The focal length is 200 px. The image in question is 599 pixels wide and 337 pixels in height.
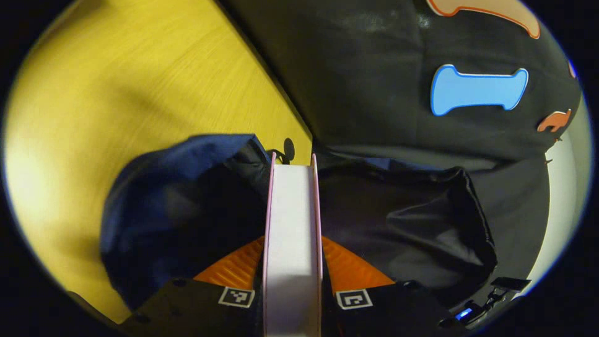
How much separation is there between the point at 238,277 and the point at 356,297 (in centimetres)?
5.7

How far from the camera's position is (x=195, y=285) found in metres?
0.064

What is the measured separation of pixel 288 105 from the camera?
447 mm

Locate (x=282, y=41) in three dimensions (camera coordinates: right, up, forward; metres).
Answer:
(-0.029, 0.246, 0.276)

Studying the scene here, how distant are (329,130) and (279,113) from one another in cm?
15.4

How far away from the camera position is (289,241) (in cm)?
10.0

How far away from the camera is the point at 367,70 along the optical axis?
0.302 metres

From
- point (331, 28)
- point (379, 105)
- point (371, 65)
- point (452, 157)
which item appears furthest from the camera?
point (452, 157)

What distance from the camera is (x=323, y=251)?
11.4 cm

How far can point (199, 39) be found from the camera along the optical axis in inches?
7.88

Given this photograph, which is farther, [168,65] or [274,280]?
[168,65]

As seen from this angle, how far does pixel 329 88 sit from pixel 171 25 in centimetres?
31.3

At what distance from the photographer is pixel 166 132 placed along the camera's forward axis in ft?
0.589

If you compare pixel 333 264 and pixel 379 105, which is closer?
pixel 333 264

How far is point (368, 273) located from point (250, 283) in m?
0.060

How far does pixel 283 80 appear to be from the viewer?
0.378m

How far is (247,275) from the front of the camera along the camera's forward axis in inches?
3.36

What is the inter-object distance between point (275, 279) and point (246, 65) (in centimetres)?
35.5

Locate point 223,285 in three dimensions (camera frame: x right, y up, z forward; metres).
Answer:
(-0.035, -0.063, 0.073)

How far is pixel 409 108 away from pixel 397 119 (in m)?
0.047

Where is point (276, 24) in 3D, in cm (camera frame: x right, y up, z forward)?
(-3.7, 26.4, 24.0)

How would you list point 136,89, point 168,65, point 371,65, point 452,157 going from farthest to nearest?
point 452,157 → point 371,65 → point 168,65 → point 136,89

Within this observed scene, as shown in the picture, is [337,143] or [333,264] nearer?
[333,264]
